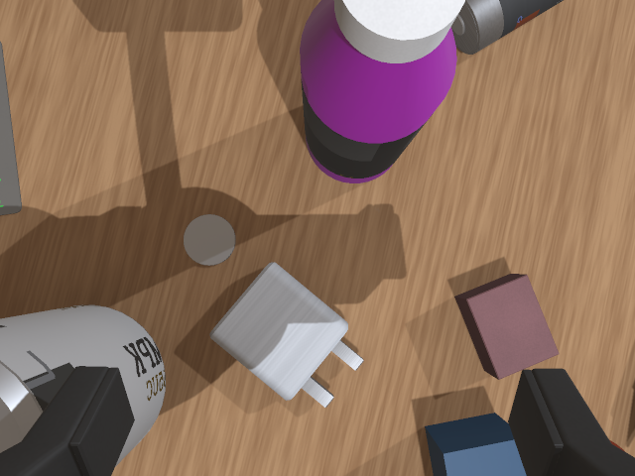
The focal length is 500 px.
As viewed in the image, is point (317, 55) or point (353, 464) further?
point (353, 464)

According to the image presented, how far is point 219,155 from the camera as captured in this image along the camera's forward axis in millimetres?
250

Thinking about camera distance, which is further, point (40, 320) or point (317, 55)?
point (40, 320)

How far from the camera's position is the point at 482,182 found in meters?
0.25

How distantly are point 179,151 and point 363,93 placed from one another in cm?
13.8

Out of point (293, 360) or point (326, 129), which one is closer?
point (326, 129)

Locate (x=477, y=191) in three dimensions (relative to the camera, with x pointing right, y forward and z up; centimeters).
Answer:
(8.1, 25.0, 2.3)

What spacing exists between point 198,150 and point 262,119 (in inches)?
1.37

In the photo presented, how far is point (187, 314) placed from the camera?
24.6 centimetres

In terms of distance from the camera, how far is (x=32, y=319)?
18.4 cm

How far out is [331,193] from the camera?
0.818 feet

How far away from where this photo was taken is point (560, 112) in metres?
0.25

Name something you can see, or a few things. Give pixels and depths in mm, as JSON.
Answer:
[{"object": "plug", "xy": [284, 334], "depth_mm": 229}, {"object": "coin", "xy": [209, 239], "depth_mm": 246}, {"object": "block", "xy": [473, 447], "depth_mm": 208}, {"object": "can", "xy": [21, 377], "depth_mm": 141}, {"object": "bottle", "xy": [373, 79], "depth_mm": 132}]

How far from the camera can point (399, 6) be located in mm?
110

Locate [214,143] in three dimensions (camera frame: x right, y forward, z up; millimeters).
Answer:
(-50, 250, 47)

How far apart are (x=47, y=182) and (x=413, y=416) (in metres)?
0.21

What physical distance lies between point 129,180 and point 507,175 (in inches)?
7.41

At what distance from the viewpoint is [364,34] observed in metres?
0.11
